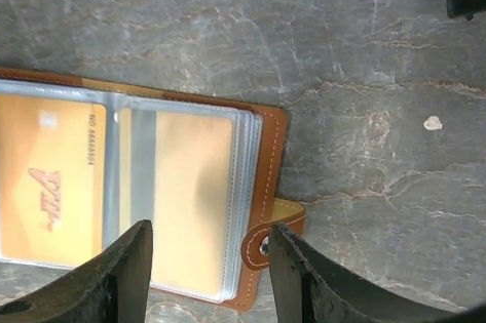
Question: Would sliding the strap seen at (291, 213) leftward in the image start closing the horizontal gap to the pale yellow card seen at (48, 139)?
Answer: Yes

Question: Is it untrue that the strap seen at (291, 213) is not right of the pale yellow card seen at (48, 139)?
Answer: Yes

